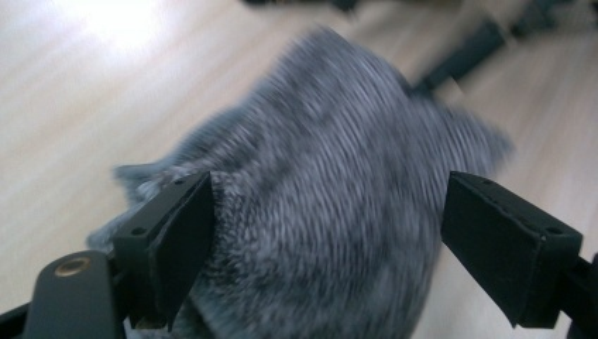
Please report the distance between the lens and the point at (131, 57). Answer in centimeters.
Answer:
15.8 cm
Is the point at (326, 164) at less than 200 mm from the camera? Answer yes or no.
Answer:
yes
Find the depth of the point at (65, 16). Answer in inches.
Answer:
6.6 in
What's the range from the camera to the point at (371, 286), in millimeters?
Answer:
89 mm
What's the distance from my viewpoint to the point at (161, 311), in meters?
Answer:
0.061 m
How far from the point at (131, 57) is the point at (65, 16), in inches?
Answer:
2.0 in
